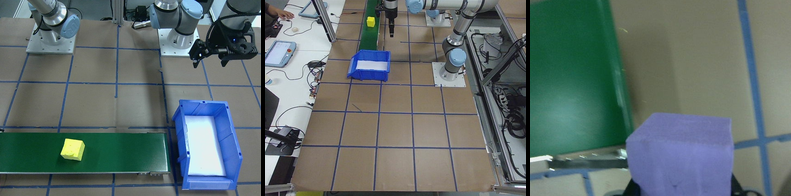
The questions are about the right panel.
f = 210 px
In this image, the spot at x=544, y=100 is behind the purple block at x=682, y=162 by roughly 3.7 in.
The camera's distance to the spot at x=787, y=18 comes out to 9.8 in.
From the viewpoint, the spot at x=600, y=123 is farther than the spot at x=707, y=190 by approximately 3.6 in.
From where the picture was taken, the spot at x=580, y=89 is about 8.2 in away.
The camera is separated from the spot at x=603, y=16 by 7.8 in.
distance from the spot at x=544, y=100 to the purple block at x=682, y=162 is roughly 6.4 in
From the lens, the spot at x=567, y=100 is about 8.3 in away.
